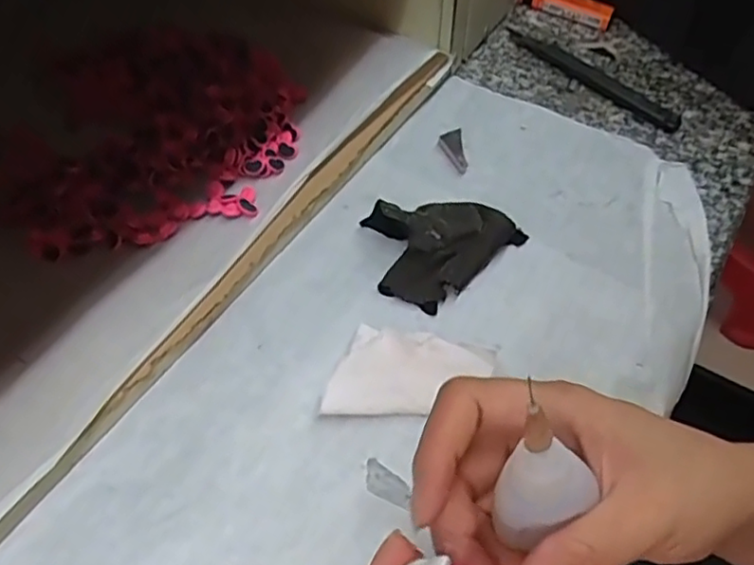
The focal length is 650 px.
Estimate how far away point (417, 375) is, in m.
0.317
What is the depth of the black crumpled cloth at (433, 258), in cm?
36.2
